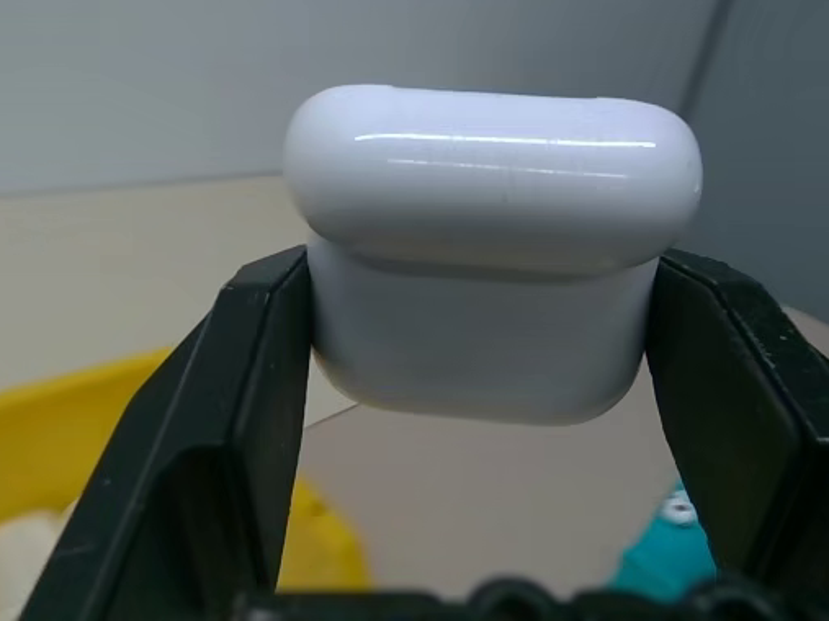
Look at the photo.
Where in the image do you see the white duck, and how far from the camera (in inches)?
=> There isn't a white duck in this view.
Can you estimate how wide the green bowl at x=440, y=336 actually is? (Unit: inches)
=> This image doesn't seem to have a green bowl in it.
